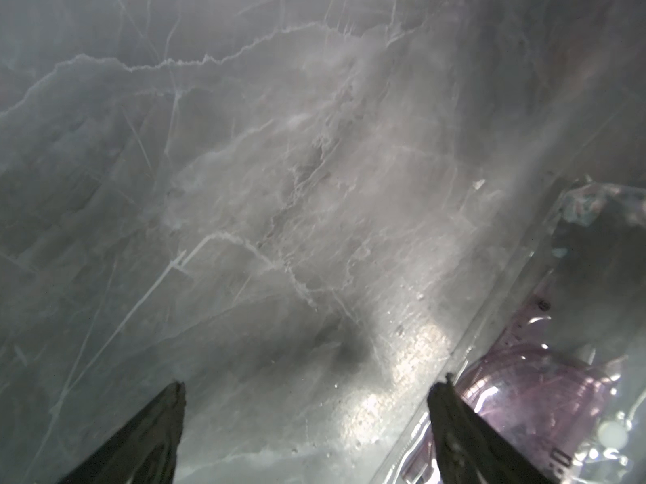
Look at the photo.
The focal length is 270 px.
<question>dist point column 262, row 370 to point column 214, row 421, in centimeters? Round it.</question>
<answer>3 cm</answer>
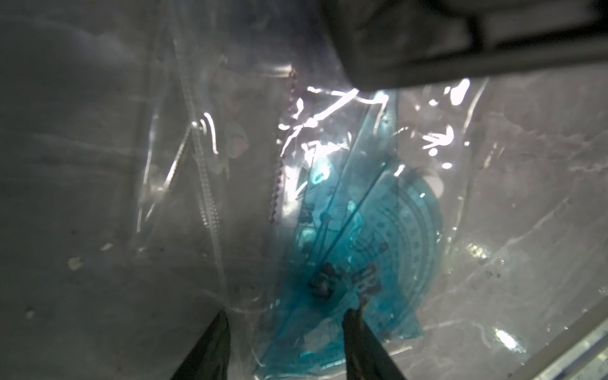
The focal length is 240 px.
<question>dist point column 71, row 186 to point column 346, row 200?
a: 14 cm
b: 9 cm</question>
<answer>b</answer>
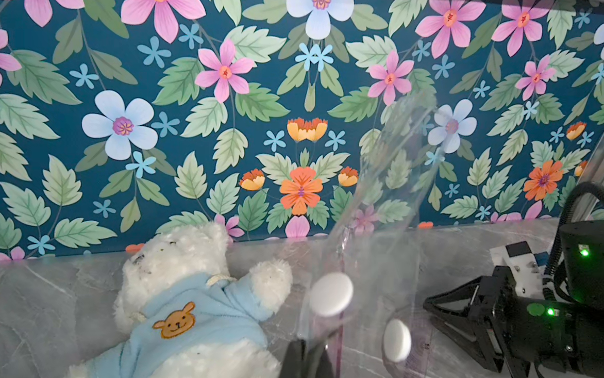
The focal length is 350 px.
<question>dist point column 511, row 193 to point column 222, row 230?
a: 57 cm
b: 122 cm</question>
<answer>a</answer>
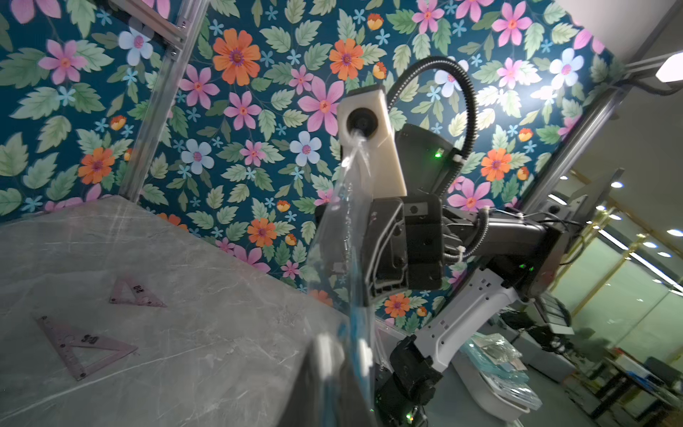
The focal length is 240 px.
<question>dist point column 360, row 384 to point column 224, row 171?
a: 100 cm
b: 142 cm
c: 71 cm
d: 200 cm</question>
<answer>c</answer>
